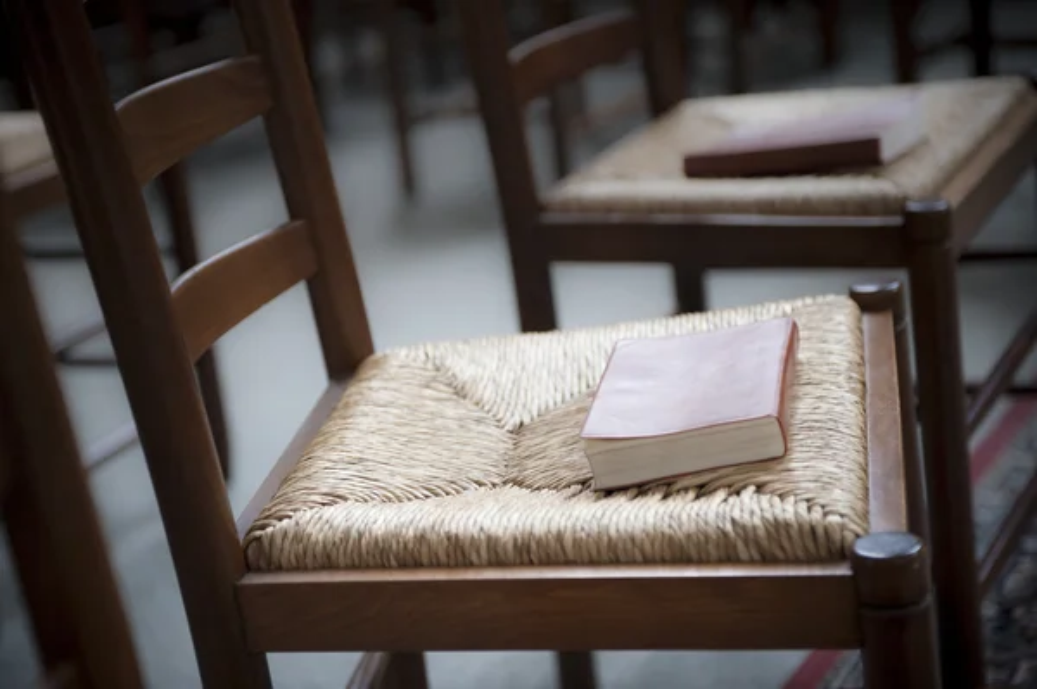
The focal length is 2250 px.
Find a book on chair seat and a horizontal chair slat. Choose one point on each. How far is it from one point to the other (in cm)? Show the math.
Book on chair seat: at (816, 142), depth ~ 168.4 cm
Horizontal chair slat: at (553, 610), depth ~ 123.6 cm
Offset across the image ~ 36.1 cm
Depth offset = 168.4 - 123.6 = 44.8 cm
Total distance = sqrt(offset across the image**2 + depth offset**2) = sqrt(36.1**2 + 44.8**2) = 57.5 cm
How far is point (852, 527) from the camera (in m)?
1.21
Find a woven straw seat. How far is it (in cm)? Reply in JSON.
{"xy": [531, 468], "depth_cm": 132.7}
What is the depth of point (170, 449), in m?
1.25
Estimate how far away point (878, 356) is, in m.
1.39
